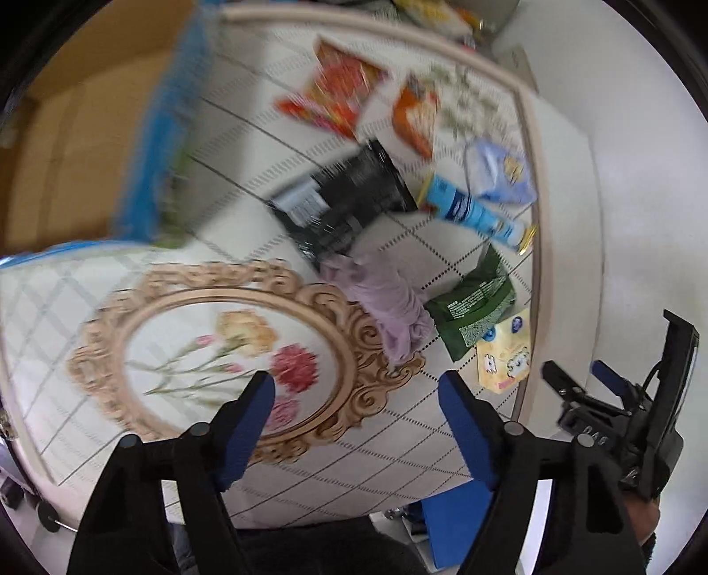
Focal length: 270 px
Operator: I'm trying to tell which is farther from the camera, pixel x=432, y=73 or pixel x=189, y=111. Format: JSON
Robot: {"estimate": "pixel x=432, y=73"}
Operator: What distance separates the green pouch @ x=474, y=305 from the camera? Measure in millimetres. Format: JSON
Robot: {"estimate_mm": 247}
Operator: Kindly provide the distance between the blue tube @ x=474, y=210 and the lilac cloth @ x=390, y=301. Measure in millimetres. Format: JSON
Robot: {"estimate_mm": 132}
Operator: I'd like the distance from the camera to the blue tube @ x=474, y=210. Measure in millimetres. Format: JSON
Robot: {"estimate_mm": 252}
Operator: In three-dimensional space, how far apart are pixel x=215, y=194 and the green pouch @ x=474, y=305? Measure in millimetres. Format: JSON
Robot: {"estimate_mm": 254}
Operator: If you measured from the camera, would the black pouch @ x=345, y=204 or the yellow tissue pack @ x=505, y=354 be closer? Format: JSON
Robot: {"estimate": "black pouch"}
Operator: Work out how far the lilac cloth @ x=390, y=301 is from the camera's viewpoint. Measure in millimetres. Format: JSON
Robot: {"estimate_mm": 243}
